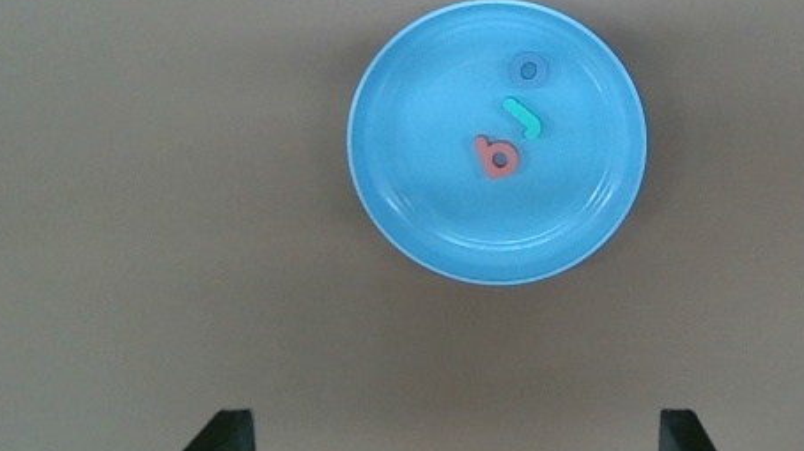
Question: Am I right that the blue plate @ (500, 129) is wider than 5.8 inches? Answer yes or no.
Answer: Yes

